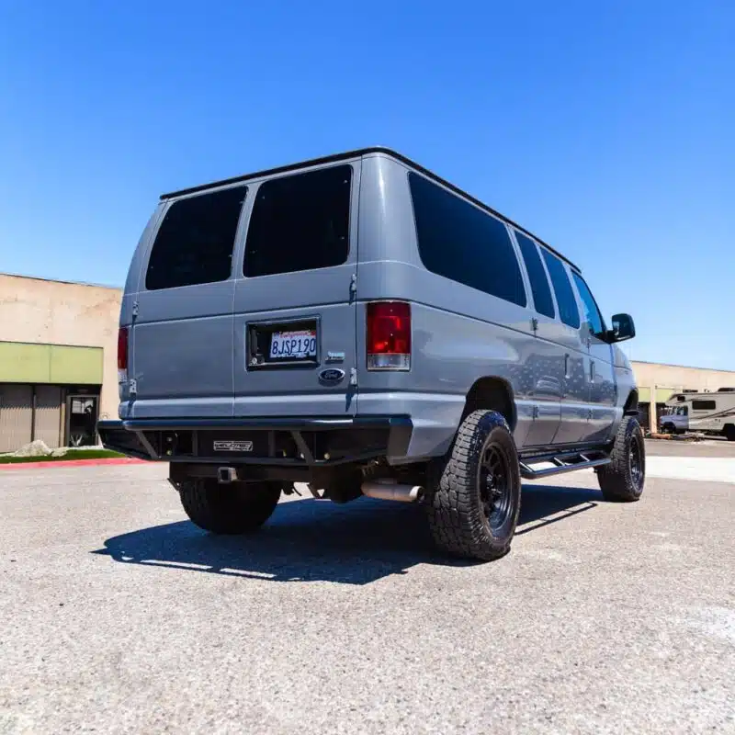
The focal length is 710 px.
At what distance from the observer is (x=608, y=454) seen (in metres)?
8.05

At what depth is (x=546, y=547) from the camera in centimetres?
528

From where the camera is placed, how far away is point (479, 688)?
2.56 meters

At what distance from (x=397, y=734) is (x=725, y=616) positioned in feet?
6.94

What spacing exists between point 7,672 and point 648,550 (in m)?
4.17

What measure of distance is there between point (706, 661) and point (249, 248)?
11.2 feet

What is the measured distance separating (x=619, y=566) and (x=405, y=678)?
2.45 meters

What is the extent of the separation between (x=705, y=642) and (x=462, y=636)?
1.05m

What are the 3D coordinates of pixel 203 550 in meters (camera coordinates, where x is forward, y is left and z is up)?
(5.13, 1.18, -1.32)

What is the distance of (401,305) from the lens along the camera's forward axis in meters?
4.06

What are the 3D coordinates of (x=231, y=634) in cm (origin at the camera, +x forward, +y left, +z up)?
(319, 61, -119)

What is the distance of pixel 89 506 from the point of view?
773 cm

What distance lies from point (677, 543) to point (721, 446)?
89.5 ft

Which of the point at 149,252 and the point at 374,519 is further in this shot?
the point at 374,519

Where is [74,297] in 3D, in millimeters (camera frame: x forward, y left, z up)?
(25766, 10575, 2540)

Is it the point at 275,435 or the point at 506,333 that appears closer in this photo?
the point at 275,435

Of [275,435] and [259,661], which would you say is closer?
[259,661]

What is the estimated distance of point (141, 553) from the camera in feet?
16.6

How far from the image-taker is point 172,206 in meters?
5.27

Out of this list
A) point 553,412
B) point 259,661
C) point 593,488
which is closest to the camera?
point 259,661

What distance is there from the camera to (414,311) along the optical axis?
4133mm

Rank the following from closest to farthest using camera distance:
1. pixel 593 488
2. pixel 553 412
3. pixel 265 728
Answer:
pixel 265 728 → pixel 553 412 → pixel 593 488

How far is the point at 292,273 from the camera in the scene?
4426 millimetres
